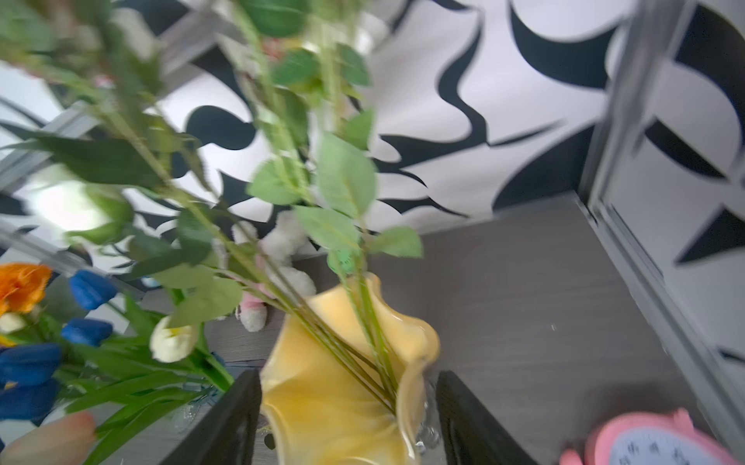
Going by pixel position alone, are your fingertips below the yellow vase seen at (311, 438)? No.
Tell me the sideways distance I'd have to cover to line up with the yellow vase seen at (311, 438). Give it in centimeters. Left by 3.6 centimeters.
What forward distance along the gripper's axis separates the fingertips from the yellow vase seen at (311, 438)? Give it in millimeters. 48 millimeters.
